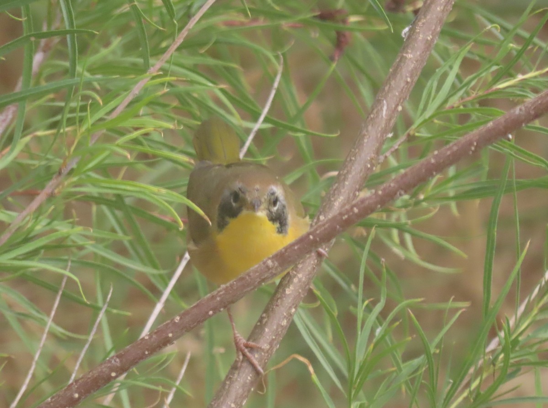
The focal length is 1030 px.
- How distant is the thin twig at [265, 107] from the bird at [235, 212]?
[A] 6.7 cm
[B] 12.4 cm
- A
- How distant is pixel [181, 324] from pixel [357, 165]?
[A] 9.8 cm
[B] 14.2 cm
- A
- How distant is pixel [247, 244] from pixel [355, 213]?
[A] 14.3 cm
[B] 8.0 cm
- A
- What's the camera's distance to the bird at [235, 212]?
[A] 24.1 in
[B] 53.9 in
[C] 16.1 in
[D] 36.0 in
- C
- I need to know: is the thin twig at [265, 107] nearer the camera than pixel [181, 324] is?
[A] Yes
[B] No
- B
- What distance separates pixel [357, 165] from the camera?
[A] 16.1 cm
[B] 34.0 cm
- B
